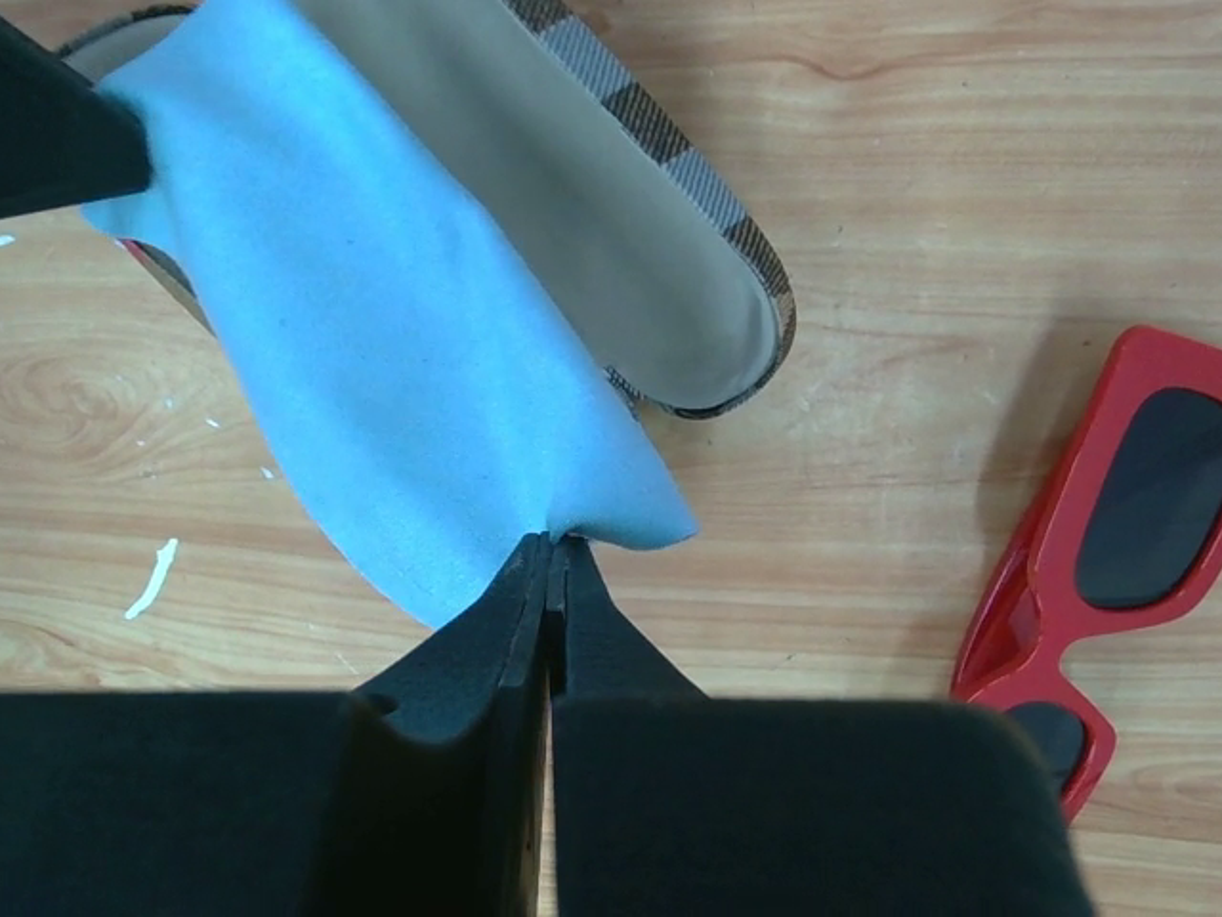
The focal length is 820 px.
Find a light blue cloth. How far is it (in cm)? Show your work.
Location: (451, 430)
Edge pixels: (256, 413), (499, 231)
Span in pixels = sqrt((499 - 256)^2 + (413 - 231)^2) = 304 px
Physical span ≈ 6.1 cm
Distance from the camera = focal length * physical span / span in pixels = 820 * 6.1 / 304 = 16.5 cm
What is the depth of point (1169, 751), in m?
0.210
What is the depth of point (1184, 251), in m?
0.183
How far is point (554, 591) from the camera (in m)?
0.116
